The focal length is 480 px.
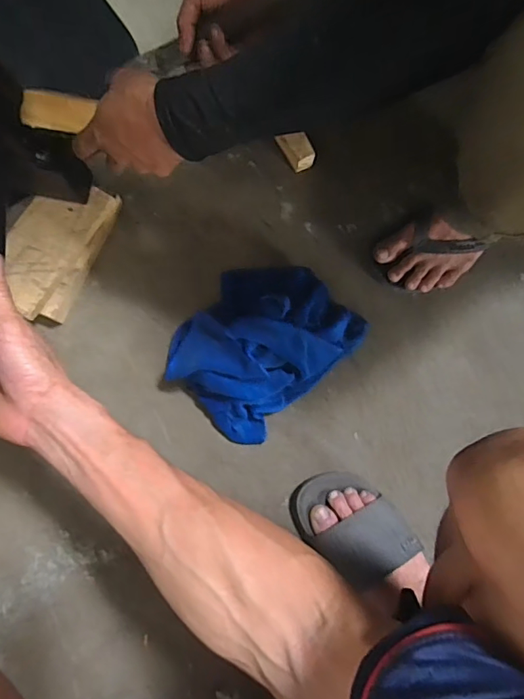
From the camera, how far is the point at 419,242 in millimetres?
612

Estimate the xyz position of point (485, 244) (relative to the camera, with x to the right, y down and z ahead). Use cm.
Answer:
(28.6, -13.4, 61.4)

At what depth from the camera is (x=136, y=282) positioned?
626mm

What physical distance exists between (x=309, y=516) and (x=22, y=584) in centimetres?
34.3

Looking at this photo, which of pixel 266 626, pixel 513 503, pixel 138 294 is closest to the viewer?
pixel 513 503

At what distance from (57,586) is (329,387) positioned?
40.0cm

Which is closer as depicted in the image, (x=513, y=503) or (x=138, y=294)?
(x=513, y=503)

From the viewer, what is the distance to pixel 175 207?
2.119 feet

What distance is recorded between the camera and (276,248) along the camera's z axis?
0.65 metres

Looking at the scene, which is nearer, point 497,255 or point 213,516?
point 213,516

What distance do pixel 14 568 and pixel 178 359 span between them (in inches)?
12.20

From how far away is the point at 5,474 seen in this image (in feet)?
1.88

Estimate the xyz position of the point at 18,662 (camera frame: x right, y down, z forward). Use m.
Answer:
(-0.277, 0.355, 0.545)

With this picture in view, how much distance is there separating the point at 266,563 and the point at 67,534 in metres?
0.36

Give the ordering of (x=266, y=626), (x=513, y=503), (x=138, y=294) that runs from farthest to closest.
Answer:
(x=138, y=294) → (x=266, y=626) → (x=513, y=503)

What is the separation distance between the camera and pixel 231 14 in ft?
1.56

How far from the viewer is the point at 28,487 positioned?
57.0cm

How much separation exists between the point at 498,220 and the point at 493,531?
214mm

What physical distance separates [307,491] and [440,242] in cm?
35.2

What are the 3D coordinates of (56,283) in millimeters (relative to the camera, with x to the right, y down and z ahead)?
(-250, -80, 582)

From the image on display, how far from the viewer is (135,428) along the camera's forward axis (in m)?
0.59

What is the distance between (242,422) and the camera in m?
0.59
